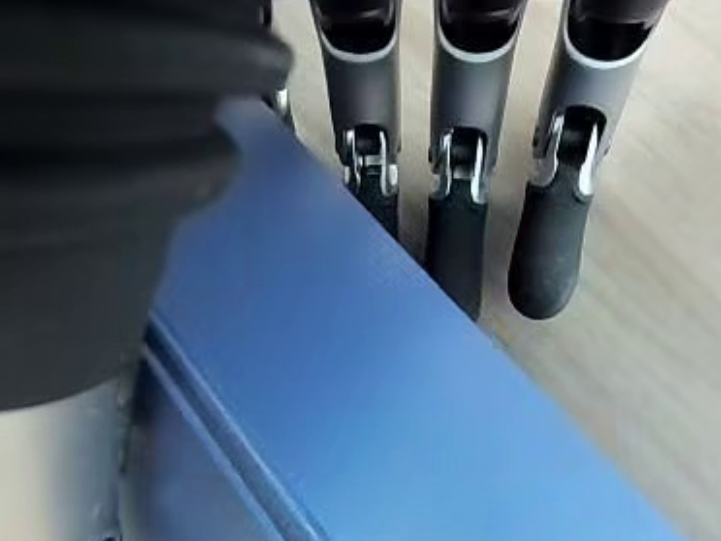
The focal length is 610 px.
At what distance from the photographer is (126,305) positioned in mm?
64

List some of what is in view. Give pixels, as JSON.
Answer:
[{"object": "blue folder", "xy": [388, 470]}]

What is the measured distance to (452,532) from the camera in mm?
82

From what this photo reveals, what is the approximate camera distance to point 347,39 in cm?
13.1

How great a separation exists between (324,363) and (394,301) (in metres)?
0.017

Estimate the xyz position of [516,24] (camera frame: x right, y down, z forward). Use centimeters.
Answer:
(3.1, -4.9, 12.5)

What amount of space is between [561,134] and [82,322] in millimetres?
109

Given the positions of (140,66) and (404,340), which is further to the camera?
(404,340)

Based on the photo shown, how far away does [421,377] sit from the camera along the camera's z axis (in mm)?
94

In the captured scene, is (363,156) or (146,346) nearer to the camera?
(146,346)

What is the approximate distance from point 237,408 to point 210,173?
0.034 m

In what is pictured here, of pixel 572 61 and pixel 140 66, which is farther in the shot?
pixel 572 61

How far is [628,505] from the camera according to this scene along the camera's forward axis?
0.093 meters

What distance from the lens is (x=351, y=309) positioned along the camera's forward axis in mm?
96

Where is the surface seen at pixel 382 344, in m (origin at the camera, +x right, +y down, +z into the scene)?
(0.003, 0.011, 0.094)

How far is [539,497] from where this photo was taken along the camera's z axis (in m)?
0.090

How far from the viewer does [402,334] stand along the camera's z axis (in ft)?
0.316

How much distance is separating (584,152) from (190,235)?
0.088 meters
